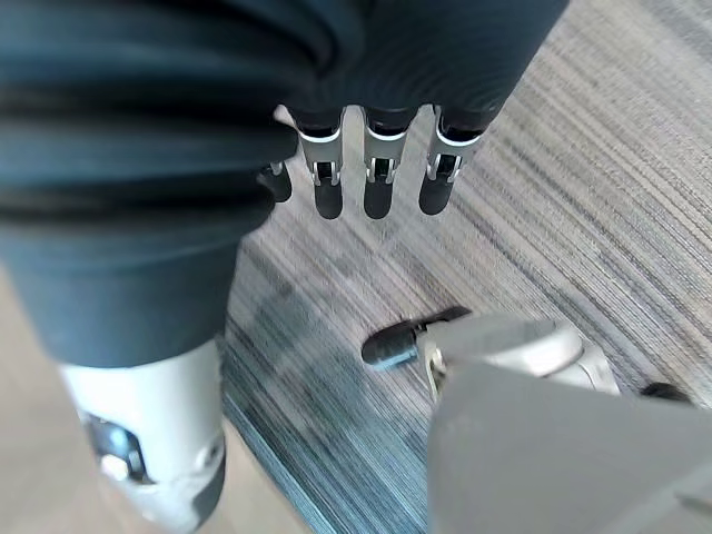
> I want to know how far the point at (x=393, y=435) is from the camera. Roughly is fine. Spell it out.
Fifty-eight centimetres.
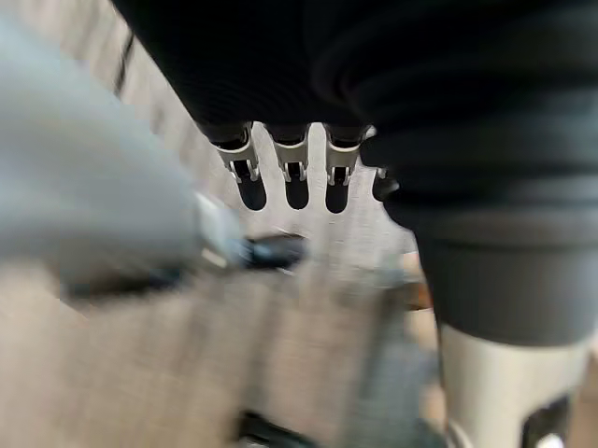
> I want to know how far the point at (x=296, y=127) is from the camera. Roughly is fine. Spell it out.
Twelve centimetres.
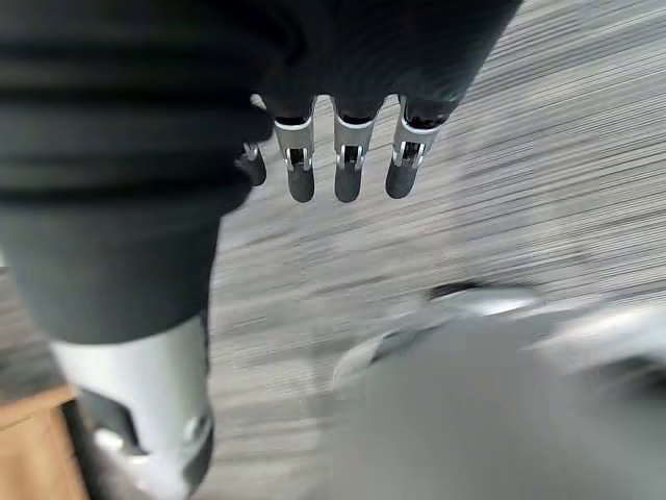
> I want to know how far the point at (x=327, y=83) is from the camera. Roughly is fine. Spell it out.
Seven centimetres.
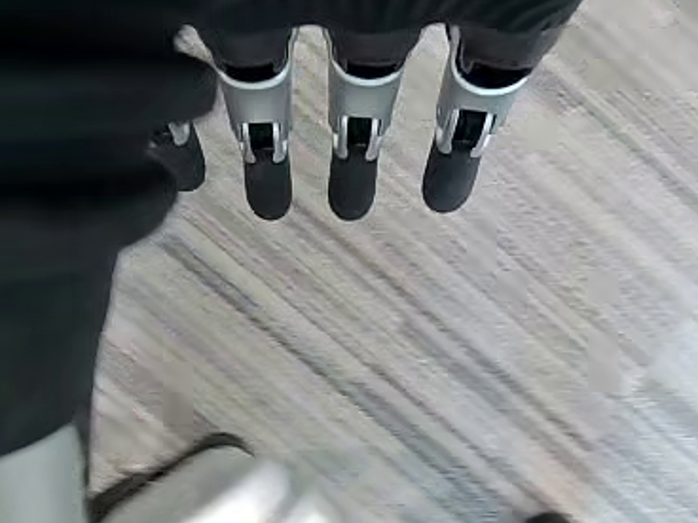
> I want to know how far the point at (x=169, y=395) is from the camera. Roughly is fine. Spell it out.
Fifty-five centimetres.
